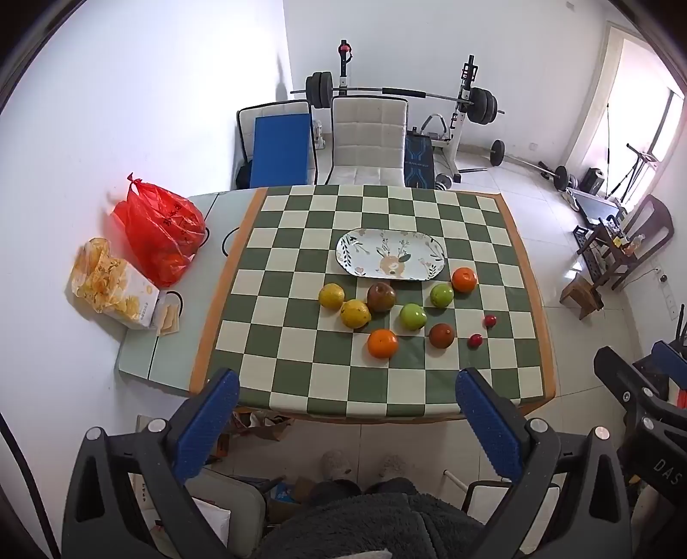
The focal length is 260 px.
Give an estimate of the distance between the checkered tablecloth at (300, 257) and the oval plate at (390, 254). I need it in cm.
23.2 cm
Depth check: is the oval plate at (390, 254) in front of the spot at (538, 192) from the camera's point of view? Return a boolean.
true
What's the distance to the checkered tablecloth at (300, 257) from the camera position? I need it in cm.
66.7 cm
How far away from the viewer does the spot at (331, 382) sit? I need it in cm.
50.9 cm
